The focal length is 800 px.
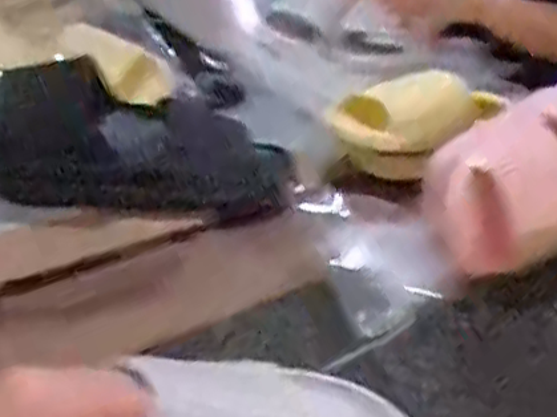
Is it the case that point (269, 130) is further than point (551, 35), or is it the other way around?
point (551, 35)

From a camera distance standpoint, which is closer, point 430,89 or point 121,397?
point 121,397

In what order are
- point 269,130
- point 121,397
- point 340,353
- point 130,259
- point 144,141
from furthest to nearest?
point 269,130
point 144,141
point 130,259
point 340,353
point 121,397

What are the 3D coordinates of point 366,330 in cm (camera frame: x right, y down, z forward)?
(6.4, 8.9, 59.1)

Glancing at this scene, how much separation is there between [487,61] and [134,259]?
2.250 ft

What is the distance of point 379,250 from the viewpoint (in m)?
0.657

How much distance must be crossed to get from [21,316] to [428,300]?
0.309 meters

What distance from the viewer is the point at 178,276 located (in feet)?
2.162

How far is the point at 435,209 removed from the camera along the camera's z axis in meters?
0.663

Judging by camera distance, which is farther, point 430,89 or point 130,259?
point 430,89

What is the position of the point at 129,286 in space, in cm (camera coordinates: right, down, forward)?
(-11.8, 6.2, 63.2)

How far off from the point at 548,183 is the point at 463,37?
447mm

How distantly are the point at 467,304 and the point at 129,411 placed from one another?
0.367 meters

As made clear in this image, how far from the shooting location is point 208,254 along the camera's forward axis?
680 mm

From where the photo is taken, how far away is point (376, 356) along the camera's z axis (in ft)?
1.924

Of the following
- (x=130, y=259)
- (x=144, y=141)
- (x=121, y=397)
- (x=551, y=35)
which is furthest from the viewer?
(x=551, y=35)

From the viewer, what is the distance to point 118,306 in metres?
0.633

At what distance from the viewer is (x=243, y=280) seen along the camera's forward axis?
0.660 metres

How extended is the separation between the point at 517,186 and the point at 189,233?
277 mm

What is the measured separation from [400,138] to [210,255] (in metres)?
0.197

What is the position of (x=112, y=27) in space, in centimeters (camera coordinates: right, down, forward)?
(-20.6, -22.5, 98.7)

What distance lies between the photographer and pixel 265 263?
2.194ft

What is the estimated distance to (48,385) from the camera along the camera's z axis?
304 mm
